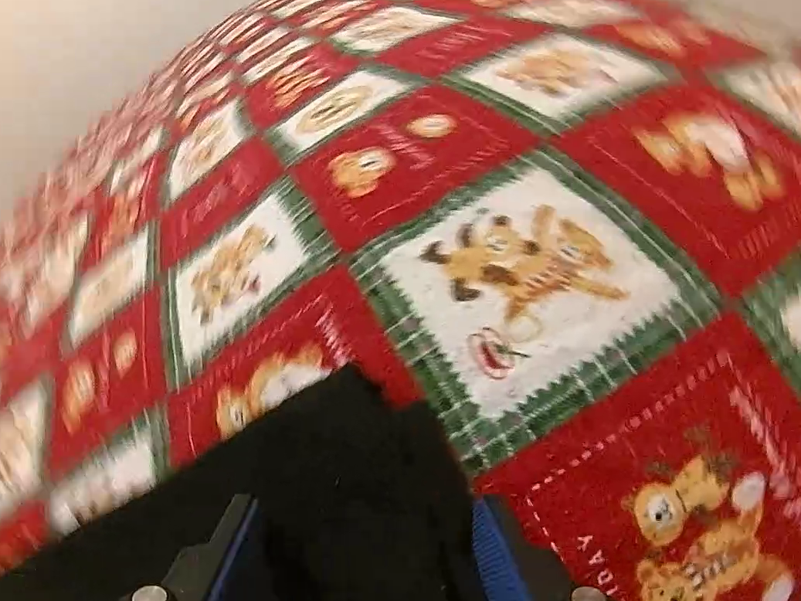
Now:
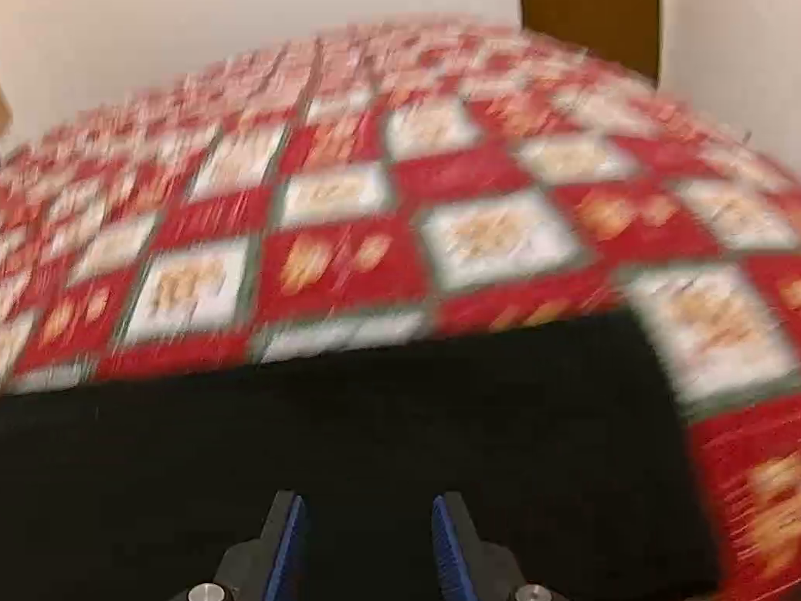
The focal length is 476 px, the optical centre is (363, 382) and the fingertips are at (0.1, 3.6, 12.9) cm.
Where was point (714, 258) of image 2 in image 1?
[514, 159]
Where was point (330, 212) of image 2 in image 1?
[104, 310]
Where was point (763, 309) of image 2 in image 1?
[609, 204]
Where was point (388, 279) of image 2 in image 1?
[137, 382]
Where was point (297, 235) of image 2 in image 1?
[77, 355]
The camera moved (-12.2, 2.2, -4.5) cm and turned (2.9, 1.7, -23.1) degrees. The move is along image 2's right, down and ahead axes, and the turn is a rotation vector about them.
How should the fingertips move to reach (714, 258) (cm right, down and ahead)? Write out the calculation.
Same point in image 1: (514, 159)
Lens distortion: too large to triangulate
Depth by eye ≈ 21.8 cm
Right of the camera ≈ 20.8 cm
Down from the camera ≈ -7.4 cm
Offset = (right, down, depth) - fingertips = (20.8, -7.4, 21.8) - (0.1, 3.6, 12.9) = (20.7, -11.0, 8.9) cm
If I closed now, would that point be between the fingertips? no
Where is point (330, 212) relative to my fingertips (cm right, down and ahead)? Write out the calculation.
Same point in image 1: (104, 310)
Lens distortion: too large to triangulate
Depth by eye ≈ 31.4 cm
Right of the camera ≈ -2.3 cm
Down from the camera ≈ -11.7 cm
Offset = (right, down, depth) - fingertips = (-2.3, -11.7, 31.4) - (0.1, 3.6, 12.9) = (-2.4, -15.3, 18.5) cm
If I closed now, would that point be between the fingertips? no
